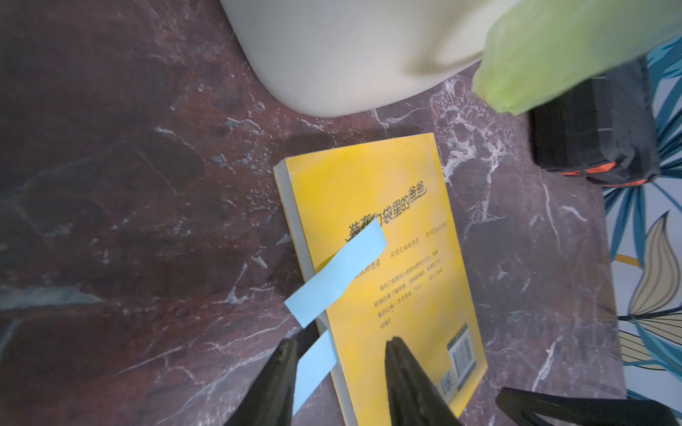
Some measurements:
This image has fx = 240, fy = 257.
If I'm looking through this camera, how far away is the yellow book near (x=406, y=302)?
Roughly 17.0 cm

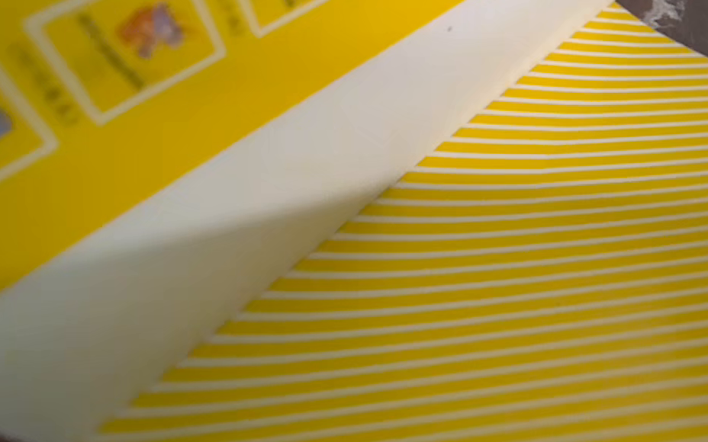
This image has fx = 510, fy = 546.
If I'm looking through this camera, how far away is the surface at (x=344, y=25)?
Roughly 9.4 cm

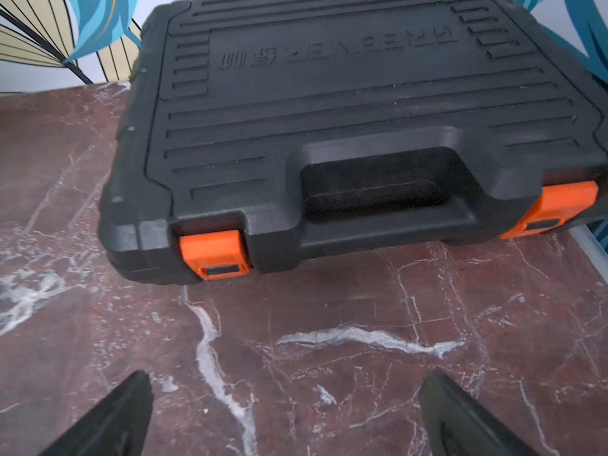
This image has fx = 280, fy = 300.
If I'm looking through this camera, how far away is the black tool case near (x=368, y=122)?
Roughly 19.8 cm

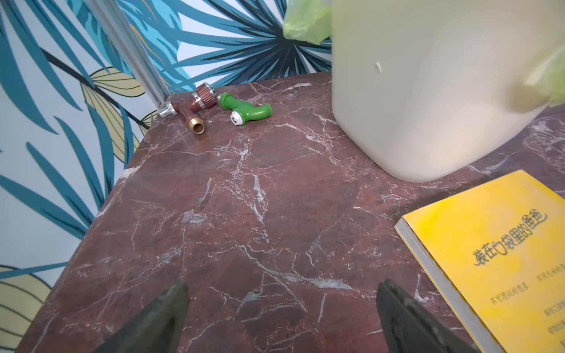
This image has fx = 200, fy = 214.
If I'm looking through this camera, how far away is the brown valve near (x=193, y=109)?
Roughly 36.0 cm

